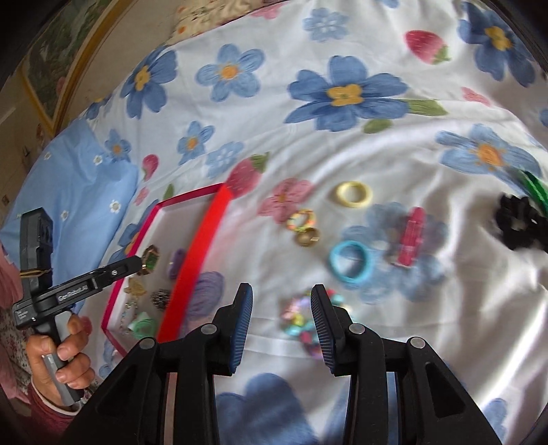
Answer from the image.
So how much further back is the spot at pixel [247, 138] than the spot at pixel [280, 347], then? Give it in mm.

299 millimetres

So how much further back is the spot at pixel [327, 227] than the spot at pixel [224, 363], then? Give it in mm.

157 millimetres

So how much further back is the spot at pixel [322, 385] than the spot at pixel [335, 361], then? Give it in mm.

52 millimetres

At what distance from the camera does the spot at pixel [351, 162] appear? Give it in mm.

259 millimetres

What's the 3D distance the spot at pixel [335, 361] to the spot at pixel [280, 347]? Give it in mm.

103 millimetres

